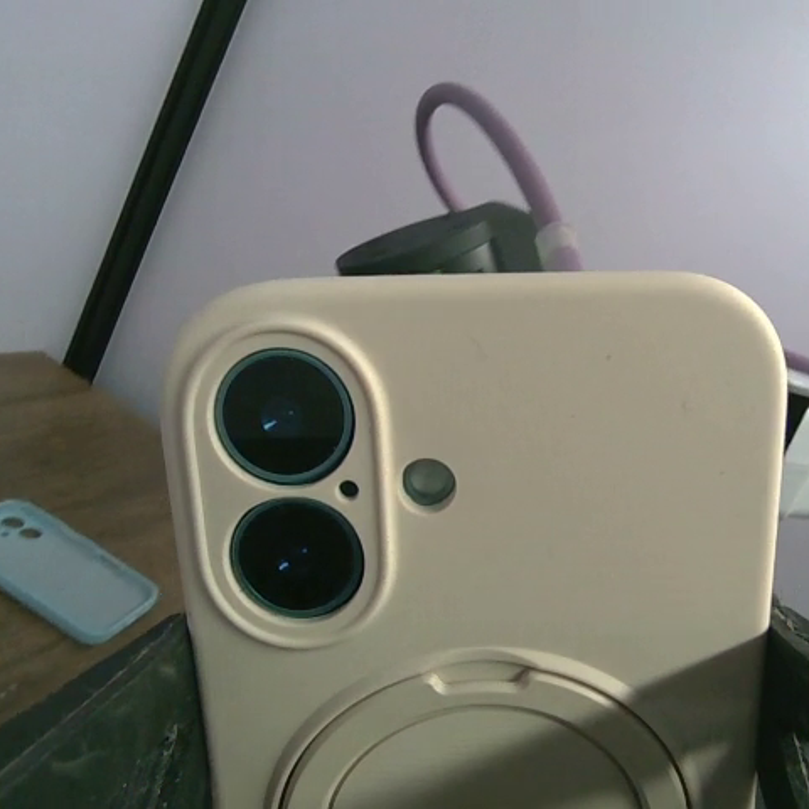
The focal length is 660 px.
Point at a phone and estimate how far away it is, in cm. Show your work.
Position in the image: (476, 501)
Opposite edges: (177, 541), (774, 541)
Span in the image = 774 - 177 = 597 px
True span ~ 7.2 cm
Depth = focal length * true span / span in the image = 660 * 7.2 / 597 = 8.0 cm
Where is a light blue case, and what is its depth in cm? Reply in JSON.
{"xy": [10, 543], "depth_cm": 51.5}
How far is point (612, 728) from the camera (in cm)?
8.1
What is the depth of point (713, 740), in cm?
8.2
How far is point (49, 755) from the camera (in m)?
0.064
